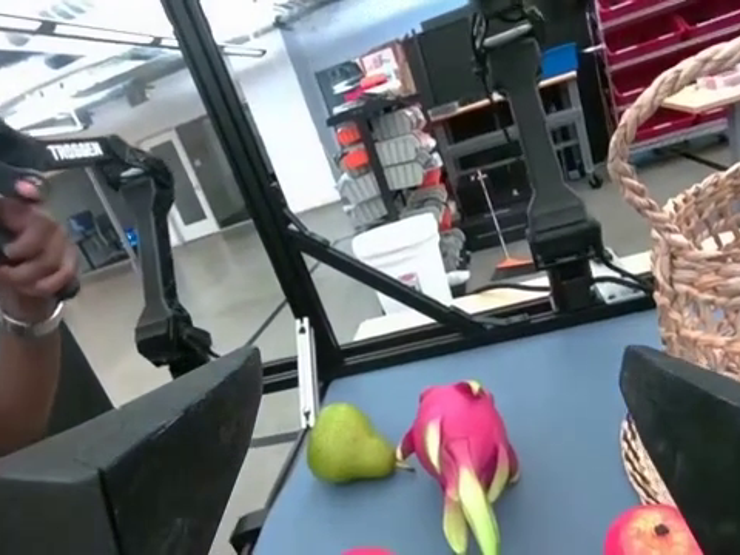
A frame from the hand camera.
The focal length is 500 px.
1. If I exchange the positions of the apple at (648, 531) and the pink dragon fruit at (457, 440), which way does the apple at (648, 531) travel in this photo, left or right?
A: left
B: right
A
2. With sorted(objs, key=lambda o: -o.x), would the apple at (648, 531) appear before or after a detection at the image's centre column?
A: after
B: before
B
